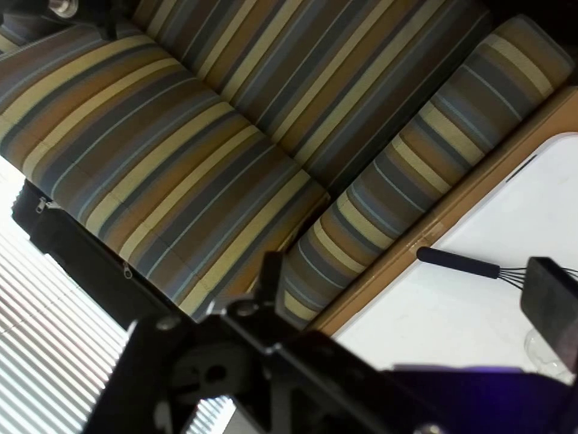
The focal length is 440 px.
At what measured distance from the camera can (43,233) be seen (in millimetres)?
1258

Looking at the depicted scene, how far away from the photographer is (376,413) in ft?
0.24

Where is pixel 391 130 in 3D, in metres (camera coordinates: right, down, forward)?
(0.217, -0.183, 0.922)

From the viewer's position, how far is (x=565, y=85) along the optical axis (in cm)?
67.4

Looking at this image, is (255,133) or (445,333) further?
(255,133)

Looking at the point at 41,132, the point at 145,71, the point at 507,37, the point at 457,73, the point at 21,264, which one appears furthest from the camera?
the point at 21,264

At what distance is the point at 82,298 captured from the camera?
1305mm

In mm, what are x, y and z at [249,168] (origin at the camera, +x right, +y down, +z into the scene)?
(-77, -96, 886)

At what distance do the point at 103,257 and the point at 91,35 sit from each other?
568 mm

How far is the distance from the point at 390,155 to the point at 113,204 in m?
0.49

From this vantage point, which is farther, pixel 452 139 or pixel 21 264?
pixel 21 264

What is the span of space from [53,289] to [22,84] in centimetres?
64.3

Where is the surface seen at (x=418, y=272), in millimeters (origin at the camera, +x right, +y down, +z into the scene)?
(212, 90, 707)

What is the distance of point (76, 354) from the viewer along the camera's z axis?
3.863ft

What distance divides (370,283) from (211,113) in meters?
0.48

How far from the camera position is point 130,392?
0.287ft

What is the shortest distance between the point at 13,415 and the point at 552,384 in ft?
3.84

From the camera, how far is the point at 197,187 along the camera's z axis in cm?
82.9

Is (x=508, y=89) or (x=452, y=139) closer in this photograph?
(x=508, y=89)

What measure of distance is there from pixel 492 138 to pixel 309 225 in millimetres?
374

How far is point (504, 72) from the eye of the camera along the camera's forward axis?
0.64m

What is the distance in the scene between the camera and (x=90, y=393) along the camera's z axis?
1.13 meters

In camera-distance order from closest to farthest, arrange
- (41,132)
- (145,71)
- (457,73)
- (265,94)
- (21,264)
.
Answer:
(457,73) < (41,132) < (145,71) < (265,94) < (21,264)
